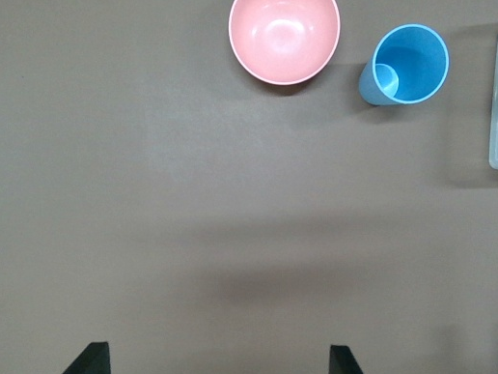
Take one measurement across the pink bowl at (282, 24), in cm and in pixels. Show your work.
True size ≈ 13.4 cm
Edge pixels: (229, 34), (339, 34)
Size in the image = 339 − 229 = 110 px
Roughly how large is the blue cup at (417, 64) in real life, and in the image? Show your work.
True size ≈ 8.6 cm
Edge pixels: (367, 64), (448, 64)
Size in the image = 448 − 367 = 81 px
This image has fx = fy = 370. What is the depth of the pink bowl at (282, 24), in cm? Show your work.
Depth = focal length × true size ÷ size in the image = 370 × 13.4 ÷ 110 = 45.1 cm
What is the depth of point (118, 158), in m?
0.529
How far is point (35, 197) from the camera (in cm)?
53.9
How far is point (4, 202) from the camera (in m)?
0.541
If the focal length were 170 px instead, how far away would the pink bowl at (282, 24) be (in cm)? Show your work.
Depth = focal length × true size ÷ size in the image = 170 × 13.4 ÷ 110 = 20.7 cm
